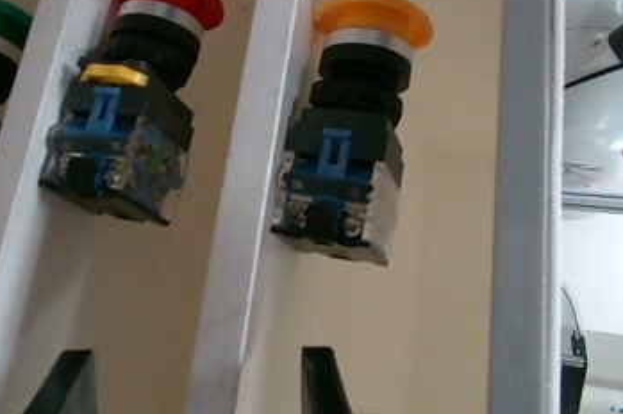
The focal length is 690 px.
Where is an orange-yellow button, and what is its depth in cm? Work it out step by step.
Position in the image: (354, 9)
Endpoints: (318, 7), (431, 25)
Apparent size = sqrt((431 - 318)^2 + (25 - 7)^2) = 114 px
Real size: about 3.4 cm
Distance from the camera = focal length * real size / apparent size = 690 * 3.4 / 114 = 20.6 cm
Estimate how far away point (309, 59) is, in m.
0.207
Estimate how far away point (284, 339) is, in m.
0.186
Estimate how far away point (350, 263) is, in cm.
20.7
